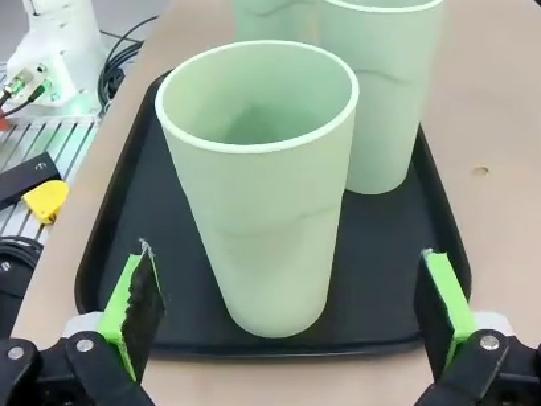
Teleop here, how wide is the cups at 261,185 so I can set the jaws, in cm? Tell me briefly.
The physical width of the cups at 261,185 comes out to 7.5 cm.
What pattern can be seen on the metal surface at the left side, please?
Straight parallel grooves
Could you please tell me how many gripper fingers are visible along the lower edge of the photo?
There are two gripper fingers visible.
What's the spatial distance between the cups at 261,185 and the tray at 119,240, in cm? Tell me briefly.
From the cups at 261,185 to the tray at 119,240 it is 20.0 cm.
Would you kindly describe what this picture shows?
Pale green cups stand on and around a black tray on a light tan table, with a gripper's black and bright green fingers in front and some robot equipment and cables at the left.
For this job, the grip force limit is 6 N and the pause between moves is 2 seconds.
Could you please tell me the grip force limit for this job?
The grip force limit is 6 N.
